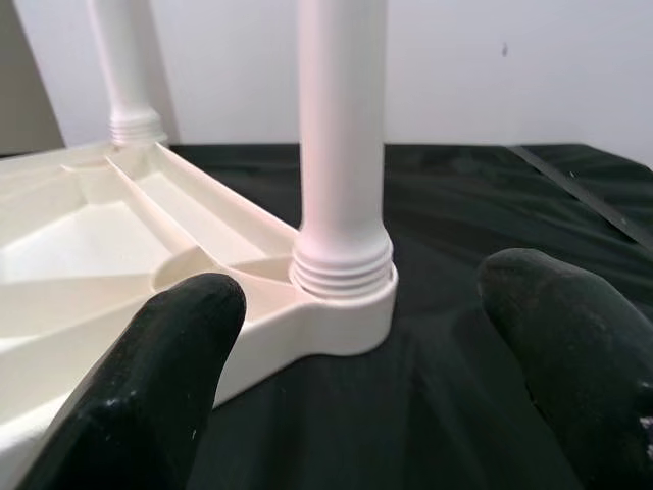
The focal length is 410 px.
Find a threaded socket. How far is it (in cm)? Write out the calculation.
Position in the image: (342, 272)
Opposite edges: (291, 276), (391, 266)
Span in the image = √((391 − 291)² + (276 − 266)²) = 100 px
Real span ≈ 5.0 cm
Depth = focal length × real span ÷ span in the image = 410 × 5.0 ÷ 100 = 20.5 cm
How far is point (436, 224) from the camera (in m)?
0.329
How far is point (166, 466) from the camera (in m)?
0.064
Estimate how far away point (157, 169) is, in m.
0.443
